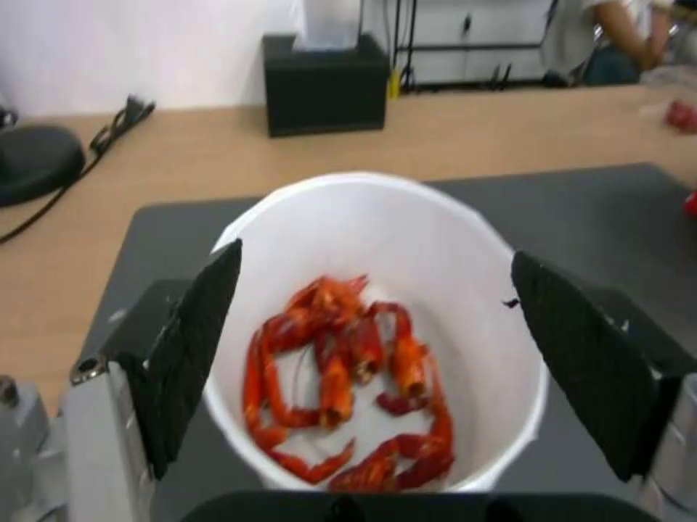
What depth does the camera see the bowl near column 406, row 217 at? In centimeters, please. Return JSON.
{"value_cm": 32.7}
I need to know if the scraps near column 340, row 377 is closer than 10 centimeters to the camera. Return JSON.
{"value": false}
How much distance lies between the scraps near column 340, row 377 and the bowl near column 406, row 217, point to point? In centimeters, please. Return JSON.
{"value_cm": 12.8}
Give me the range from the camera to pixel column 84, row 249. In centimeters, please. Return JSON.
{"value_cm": 41.6}
